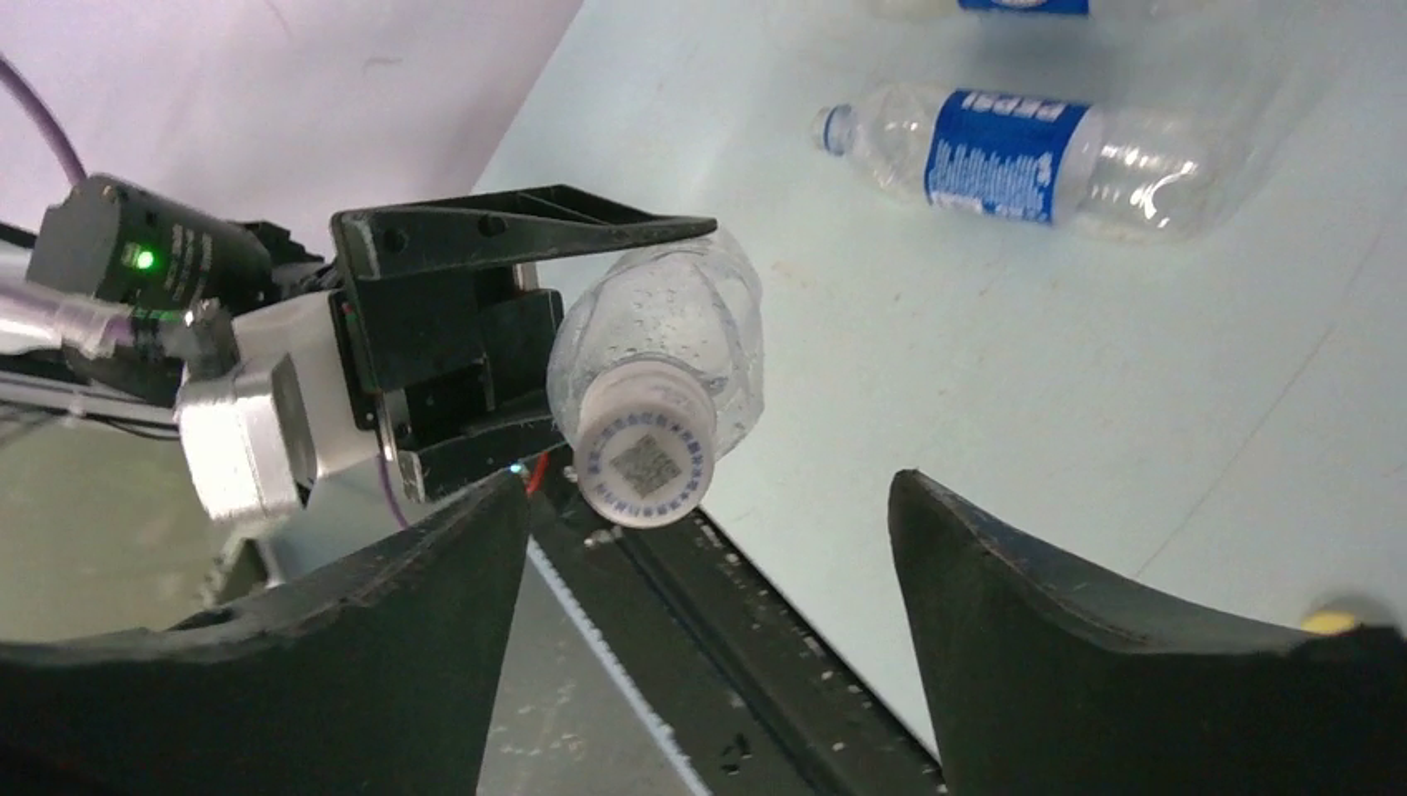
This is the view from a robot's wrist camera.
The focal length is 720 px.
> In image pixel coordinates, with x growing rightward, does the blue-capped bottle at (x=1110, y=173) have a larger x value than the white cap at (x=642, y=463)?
yes
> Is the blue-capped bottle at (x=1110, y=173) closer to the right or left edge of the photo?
right
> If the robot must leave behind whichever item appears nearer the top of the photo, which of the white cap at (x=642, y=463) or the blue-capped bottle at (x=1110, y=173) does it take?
the white cap
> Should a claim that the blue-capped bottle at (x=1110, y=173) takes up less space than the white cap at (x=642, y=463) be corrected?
yes
